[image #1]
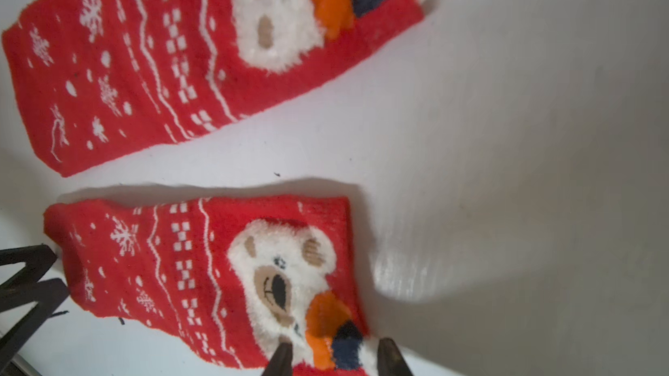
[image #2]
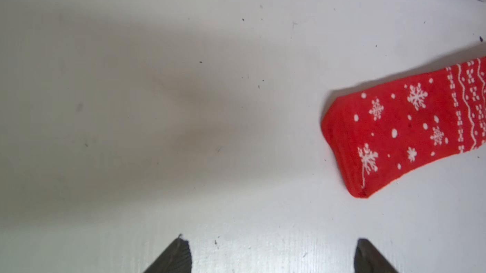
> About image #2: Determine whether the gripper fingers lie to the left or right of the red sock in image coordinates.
Left
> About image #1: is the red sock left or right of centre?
Left
